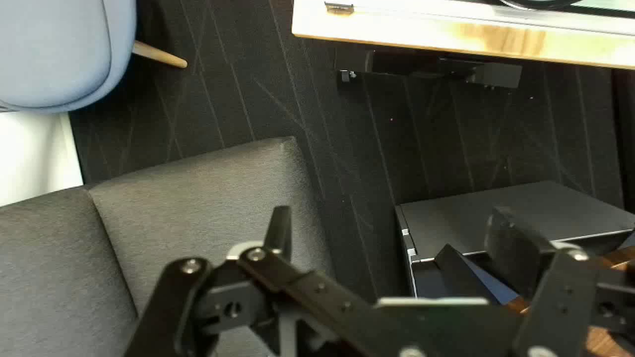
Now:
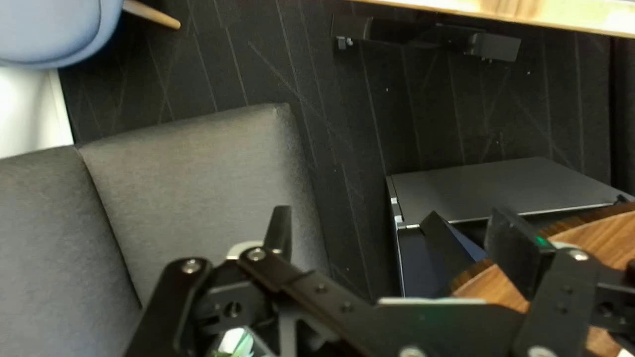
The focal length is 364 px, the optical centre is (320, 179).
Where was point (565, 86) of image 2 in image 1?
[569, 109]
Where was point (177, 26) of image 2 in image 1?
[184, 65]
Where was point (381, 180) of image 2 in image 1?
[390, 211]
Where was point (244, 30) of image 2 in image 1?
[249, 68]
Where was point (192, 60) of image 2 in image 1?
[198, 98]
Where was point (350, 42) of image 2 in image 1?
[353, 75]
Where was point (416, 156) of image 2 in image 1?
[424, 184]
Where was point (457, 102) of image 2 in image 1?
[462, 129]
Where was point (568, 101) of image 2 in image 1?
[574, 124]
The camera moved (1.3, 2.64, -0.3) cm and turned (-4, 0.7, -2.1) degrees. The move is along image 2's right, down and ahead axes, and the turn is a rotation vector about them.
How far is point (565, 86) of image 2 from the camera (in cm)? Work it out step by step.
Same point in image 1: (569, 109)
Lens distortion: small
Corrected for the turn = (569, 109) rotated by (4, -0.7, 2.1) degrees = (569, 92)
Parallax in y = 92 − 86 = 6 px, too small to triangulate
Depth ≈ 133.7 cm
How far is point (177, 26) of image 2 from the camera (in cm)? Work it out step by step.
Same point in image 1: (184, 65)
Lens distortion: small
Corrected for the turn = (184, 65) rotated by (4, -0.7, 2.1) degrees = (180, 31)
Parallax in y = 31 − 26 = 5 px, too small to triangulate
Depth ≈ 144.9 cm
